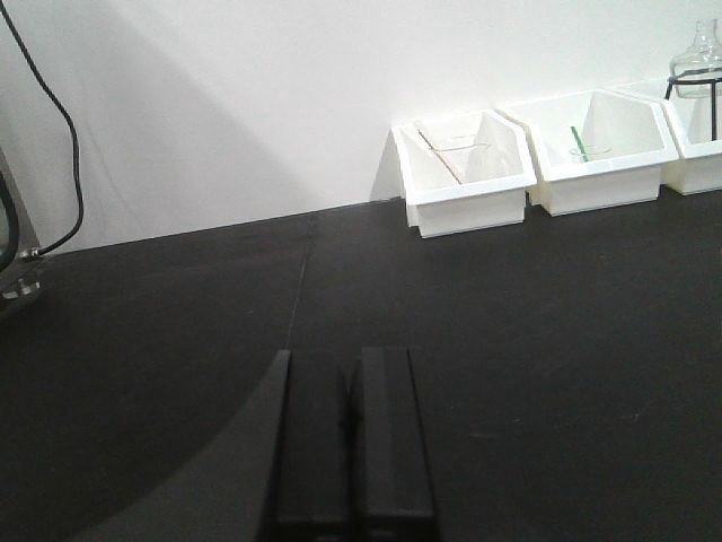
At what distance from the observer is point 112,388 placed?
1.646 ft

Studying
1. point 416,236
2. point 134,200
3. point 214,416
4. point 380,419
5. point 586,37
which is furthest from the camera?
point 134,200

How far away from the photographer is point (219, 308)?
620 millimetres

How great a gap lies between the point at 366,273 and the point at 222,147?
1.214 feet

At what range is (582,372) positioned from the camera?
15.83 inches

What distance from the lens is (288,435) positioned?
89 millimetres

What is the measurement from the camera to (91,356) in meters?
0.57

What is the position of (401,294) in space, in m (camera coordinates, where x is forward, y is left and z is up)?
(0.570, -0.054, -0.050)

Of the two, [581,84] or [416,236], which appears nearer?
[416,236]

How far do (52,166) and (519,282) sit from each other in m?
0.73

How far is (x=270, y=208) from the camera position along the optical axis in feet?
2.97

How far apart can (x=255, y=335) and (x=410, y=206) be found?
0.25m

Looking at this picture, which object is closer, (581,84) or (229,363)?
(229,363)

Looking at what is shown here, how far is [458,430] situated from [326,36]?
2.052 ft

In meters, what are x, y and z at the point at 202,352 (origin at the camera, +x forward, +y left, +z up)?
(0.534, 0.139, -0.103)

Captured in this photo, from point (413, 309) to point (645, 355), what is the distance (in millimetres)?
200

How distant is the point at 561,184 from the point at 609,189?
0.06m

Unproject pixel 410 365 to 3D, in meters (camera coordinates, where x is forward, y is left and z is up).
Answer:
(0.106, -0.012, -0.023)

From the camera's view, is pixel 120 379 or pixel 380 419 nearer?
pixel 380 419

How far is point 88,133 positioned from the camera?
864mm

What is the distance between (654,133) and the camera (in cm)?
65.7

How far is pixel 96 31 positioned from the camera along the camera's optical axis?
813mm

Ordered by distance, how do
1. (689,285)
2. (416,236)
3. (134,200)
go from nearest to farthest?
(689,285) < (416,236) < (134,200)
